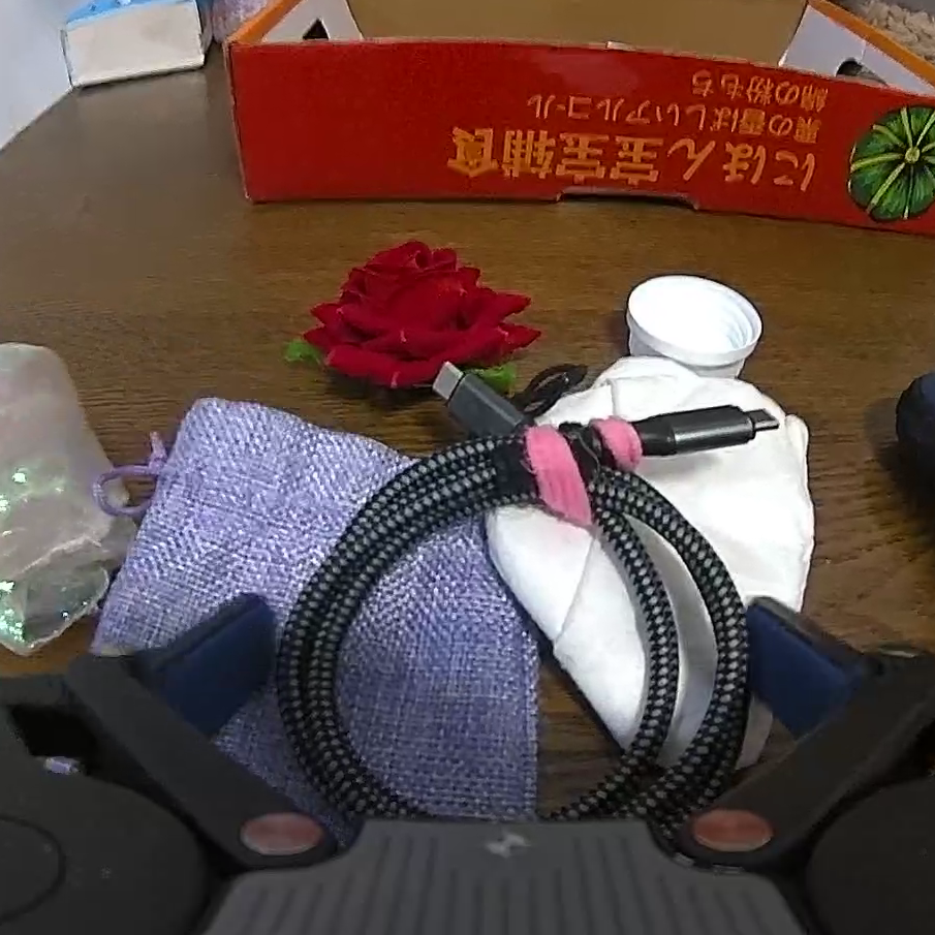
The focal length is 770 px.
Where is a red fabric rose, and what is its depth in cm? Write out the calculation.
Position in the image: (422, 318)
Edges: (338, 289), (511, 362)
Apparent size = sqrt((511 - 338)**2 + (362 - 289)**2) = 188 px
Real size ~ 5.1 cm
Depth = focal length * real size / apparent size = 770 * 5.1 / 188 = 20.9 cm
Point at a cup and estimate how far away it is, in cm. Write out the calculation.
Position in the image: (693, 329)
Edges: (627, 305), (758, 342)
Apparent size = sqrt((758 - 627)**2 + (342 - 305)**2) = 136 px
Real size ~ 4.1 cm
Depth = focal length * real size / apparent size = 770 * 4.1 / 136 = 23.2 cm
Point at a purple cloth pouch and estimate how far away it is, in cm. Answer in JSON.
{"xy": [266, 513], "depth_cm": 16.2}
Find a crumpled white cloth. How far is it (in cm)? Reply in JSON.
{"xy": [747, 511], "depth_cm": 16.5}
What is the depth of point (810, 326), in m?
0.256
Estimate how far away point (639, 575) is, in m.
0.148
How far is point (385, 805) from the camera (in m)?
0.119
